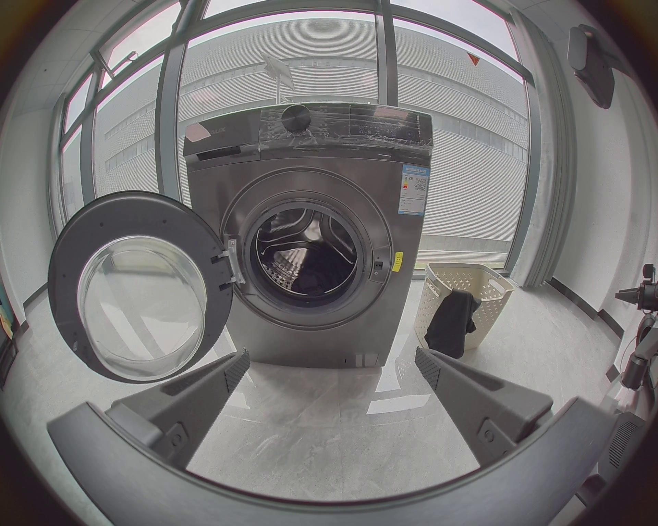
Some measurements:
The spot at pixel column 242, row 230 is at a depth of 0.42 m.
Measured from the camera, the closer of the spot at pixel column 377, row 415 and the spot at pixel column 269, row 175 is the spot at pixel column 269, row 175.
The distance between the lens and the spot at pixel column 398, row 420 is 0.45 m.
A string stretched from the spot at pixel column 173, row 244 to the spot at pixel column 269, row 175 would measure 0.25 m.
